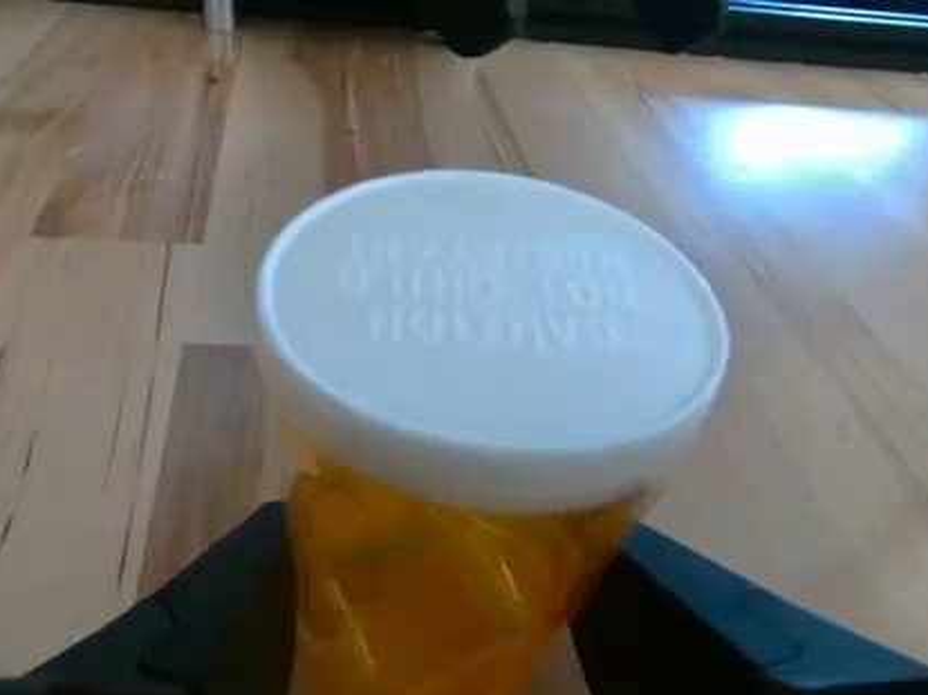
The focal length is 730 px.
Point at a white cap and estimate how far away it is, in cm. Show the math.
Pixel: (494, 355)
Edge pixels: (263, 340), (727, 340)
Span in the image = 727 − 263 = 464 px
True span ≈ 4.3 cm
Depth = focal length × true span / span in the image = 730 × 4.3 / 464 = 6.8 cm
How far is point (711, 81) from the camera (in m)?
0.300
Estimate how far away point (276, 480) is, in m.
0.133
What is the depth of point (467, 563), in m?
0.073
